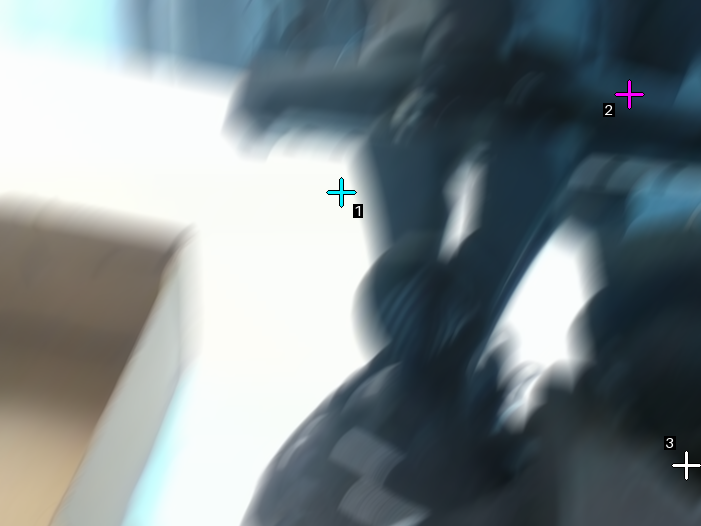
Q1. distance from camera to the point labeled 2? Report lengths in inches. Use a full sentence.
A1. Measured from the camera, the point labeled 2 is 6.7 inches away.

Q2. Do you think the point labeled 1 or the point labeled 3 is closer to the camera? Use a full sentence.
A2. Between the point labeled 1 and the point labeled 3, the one closer to the camera is the point labeled 3.

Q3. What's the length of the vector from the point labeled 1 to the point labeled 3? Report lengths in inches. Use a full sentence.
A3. The segment joining the point labeled 1 and the point labeled 3 has a length of 23.6 inches.

